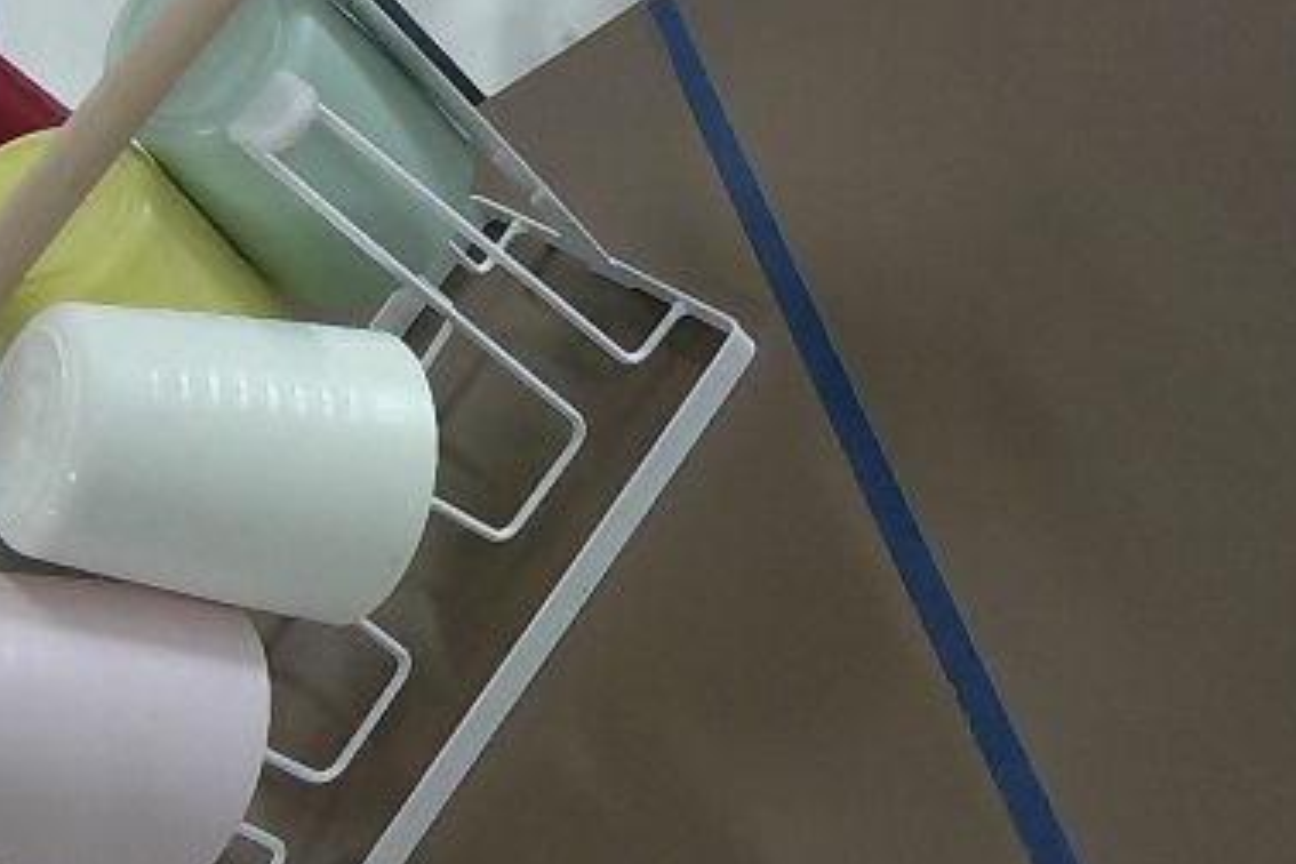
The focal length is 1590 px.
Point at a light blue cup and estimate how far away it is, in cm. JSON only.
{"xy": [289, 73], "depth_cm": 37.4}
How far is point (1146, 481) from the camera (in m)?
0.404
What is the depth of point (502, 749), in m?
0.452
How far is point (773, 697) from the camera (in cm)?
42.3
